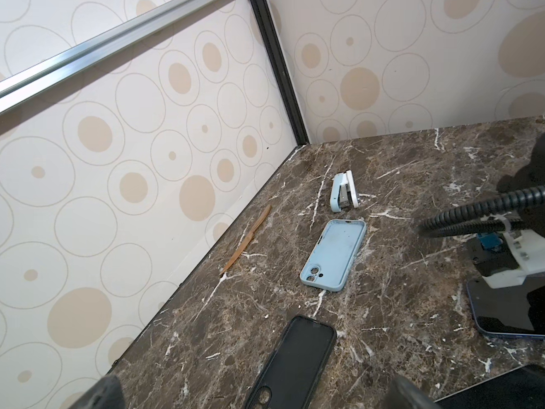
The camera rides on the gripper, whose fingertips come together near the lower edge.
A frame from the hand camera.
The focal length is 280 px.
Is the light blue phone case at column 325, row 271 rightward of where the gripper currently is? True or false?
True

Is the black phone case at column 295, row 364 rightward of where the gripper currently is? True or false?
True

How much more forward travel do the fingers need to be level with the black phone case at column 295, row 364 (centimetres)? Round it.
20 cm in the pointing direction.

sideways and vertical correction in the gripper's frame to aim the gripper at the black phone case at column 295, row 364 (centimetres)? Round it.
To line the gripper up with the black phone case at column 295, row 364 in its own frame, it should move 6 cm right and 23 cm down.

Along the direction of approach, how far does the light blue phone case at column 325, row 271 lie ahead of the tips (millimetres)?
Approximately 327 mm.

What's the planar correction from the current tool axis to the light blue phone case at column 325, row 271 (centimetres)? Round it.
Move the gripper 12 cm right and 18 cm down.

